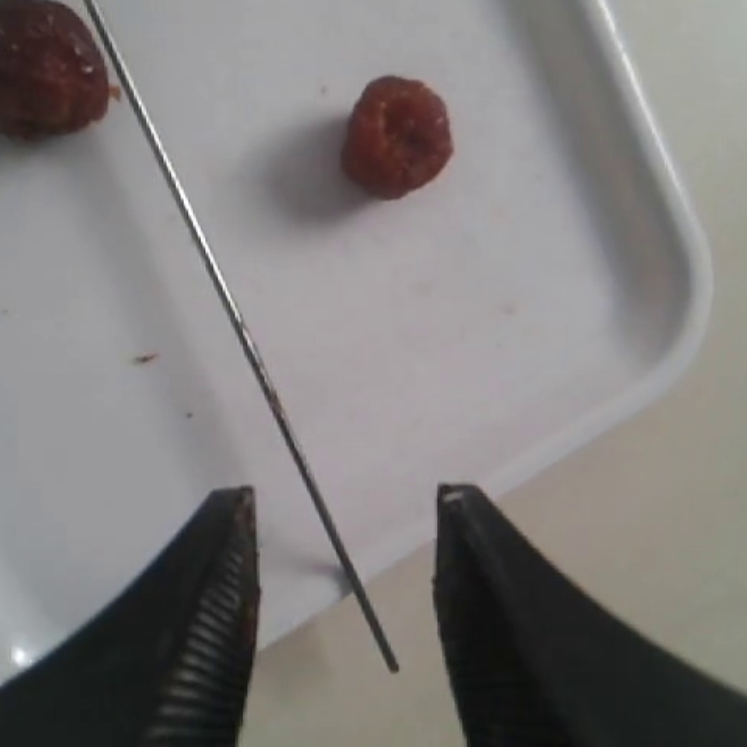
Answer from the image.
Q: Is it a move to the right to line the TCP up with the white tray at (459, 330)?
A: Yep.
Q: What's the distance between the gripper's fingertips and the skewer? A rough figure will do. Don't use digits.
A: Seven centimetres.
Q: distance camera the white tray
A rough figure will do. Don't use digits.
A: Nineteen centimetres.
